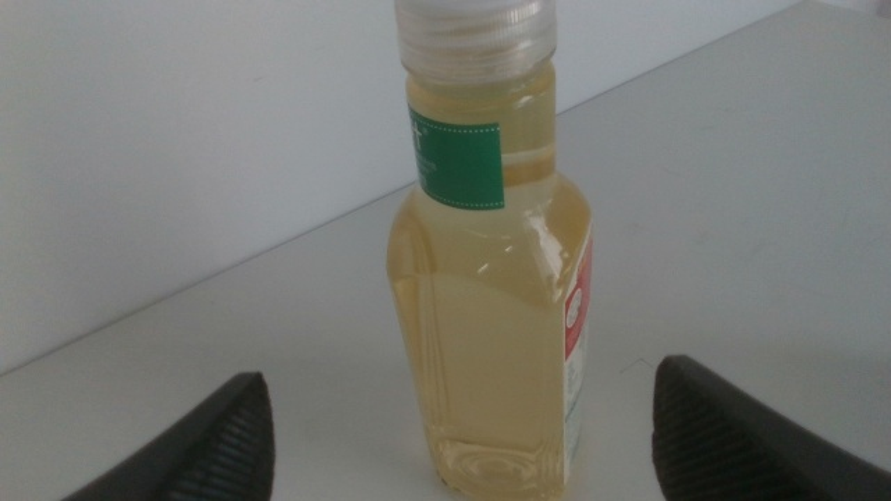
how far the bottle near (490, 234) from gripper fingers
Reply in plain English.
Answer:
My estimate: 6.7 cm.
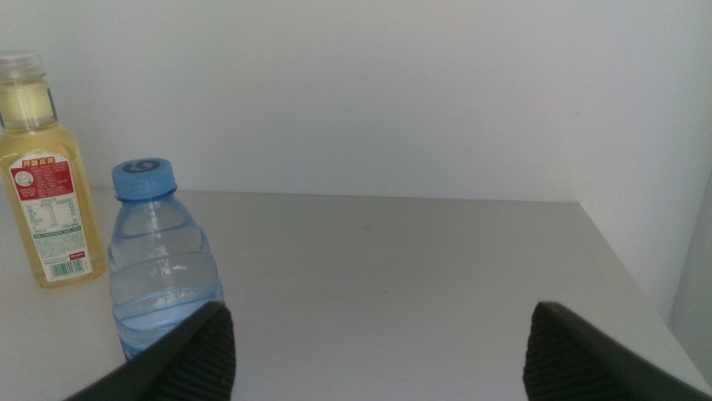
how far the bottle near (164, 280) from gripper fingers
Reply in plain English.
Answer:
My estimate: 21.1 cm.
